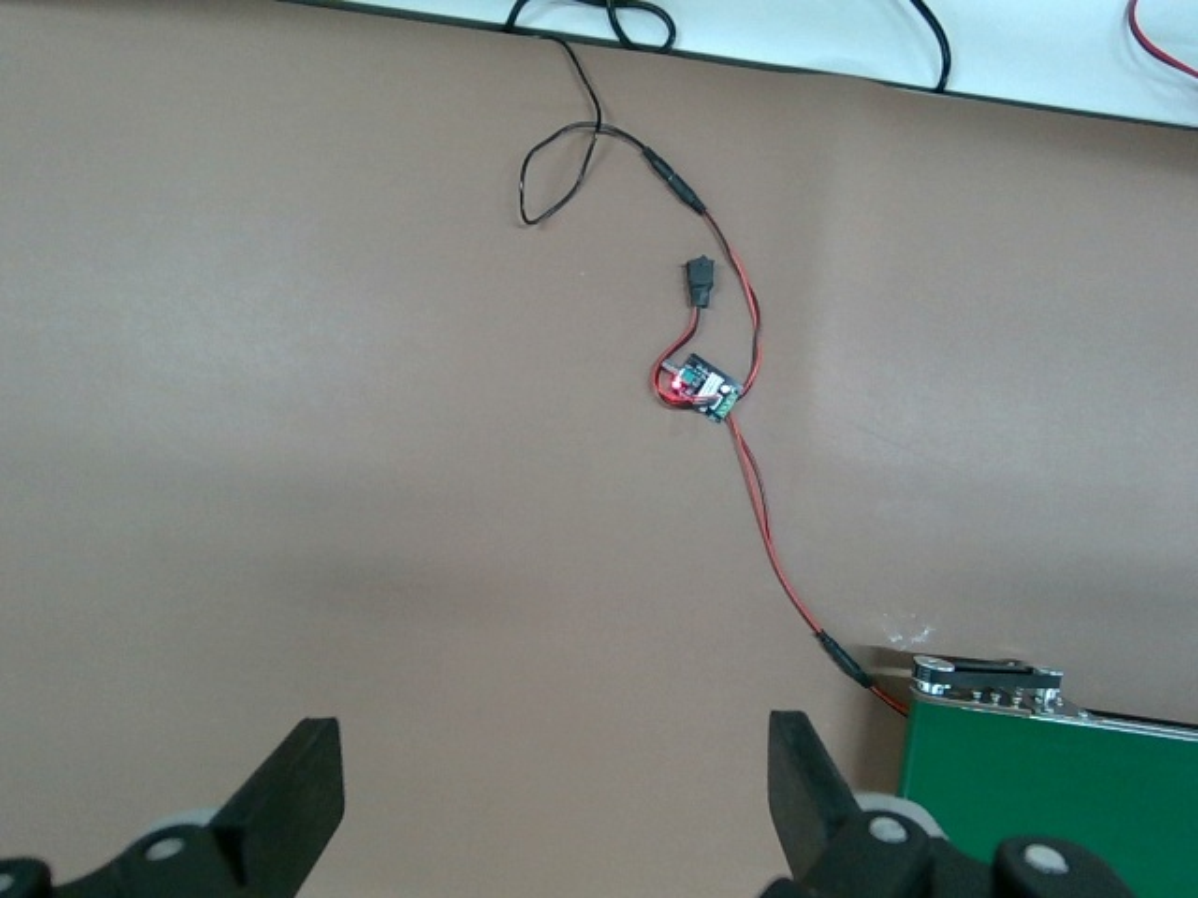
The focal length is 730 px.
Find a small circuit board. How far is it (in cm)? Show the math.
Location: (697, 382)
Endpoints: (676, 369), (732, 407)
Size in pixels = √((732 − 676)² + (407 − 369)²) = 68 px
Physical size ≈ 5.3 cm
Depth = focal length × physical size / size in pixels = 730 × 5.3 / 68 = 56.9 cm
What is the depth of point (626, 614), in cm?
58.4
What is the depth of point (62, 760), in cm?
59.1
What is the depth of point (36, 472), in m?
0.58
